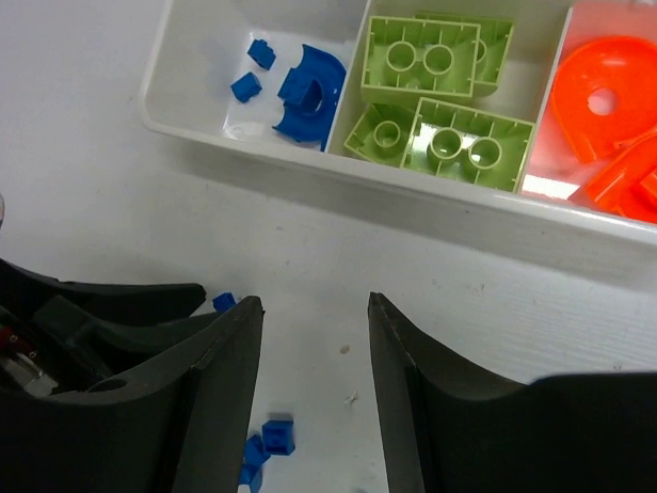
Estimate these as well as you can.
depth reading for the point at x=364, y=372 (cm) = 23
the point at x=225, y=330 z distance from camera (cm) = 11
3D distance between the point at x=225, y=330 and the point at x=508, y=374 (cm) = 15
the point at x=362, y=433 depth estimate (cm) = 22
